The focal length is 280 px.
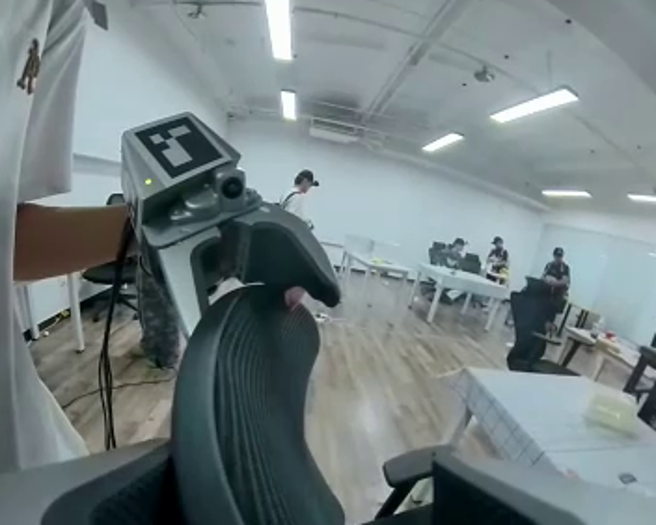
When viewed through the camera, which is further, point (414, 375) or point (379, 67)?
point (379, 67)

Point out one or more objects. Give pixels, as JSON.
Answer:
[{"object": "backrest", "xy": [256, 457]}]

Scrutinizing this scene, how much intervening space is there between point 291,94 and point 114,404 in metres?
4.141

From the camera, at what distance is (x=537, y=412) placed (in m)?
0.721

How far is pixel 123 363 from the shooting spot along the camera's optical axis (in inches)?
64.75

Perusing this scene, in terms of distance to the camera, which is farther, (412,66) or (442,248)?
(442,248)

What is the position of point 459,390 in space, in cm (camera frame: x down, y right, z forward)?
(48.6, 52.6, 98.0)

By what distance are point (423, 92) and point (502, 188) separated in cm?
312.9

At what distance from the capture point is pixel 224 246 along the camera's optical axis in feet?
0.774

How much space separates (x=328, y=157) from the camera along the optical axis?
5.801 m

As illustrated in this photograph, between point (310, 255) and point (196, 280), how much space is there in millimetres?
98

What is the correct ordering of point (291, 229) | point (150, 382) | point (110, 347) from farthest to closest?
1. point (110, 347)
2. point (150, 382)
3. point (291, 229)

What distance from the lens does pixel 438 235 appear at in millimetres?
6020

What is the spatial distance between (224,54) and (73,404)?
179.48 inches

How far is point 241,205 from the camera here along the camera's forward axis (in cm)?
23.0

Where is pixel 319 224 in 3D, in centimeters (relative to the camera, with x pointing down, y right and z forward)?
(-80.2, -17.1, 589.8)

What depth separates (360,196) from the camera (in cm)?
589.3

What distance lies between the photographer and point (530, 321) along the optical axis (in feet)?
6.668
